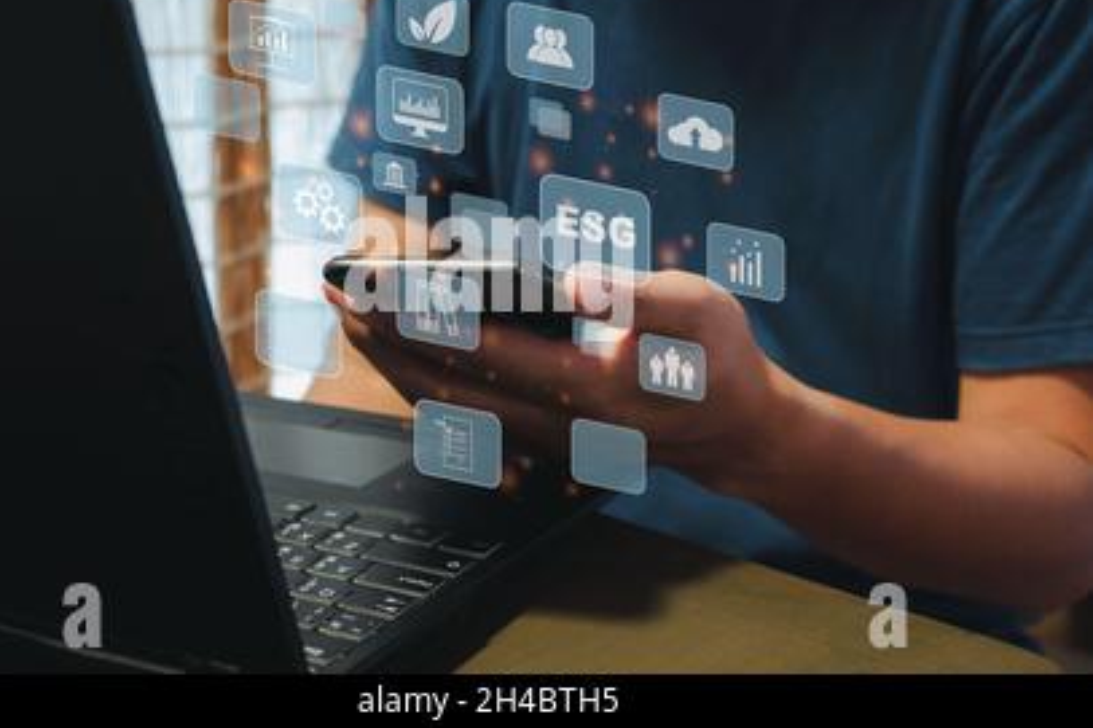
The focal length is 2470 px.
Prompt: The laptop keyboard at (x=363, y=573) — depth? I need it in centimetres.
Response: 122.5 cm

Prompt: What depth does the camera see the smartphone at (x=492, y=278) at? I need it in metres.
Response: 1.227 m

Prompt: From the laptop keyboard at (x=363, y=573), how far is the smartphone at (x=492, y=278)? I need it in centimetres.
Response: 16.0 cm

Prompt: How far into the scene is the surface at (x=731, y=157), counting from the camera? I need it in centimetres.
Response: 155.8 cm

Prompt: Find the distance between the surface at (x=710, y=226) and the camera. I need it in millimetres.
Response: 1569 mm

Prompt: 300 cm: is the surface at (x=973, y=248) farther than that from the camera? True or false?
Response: false

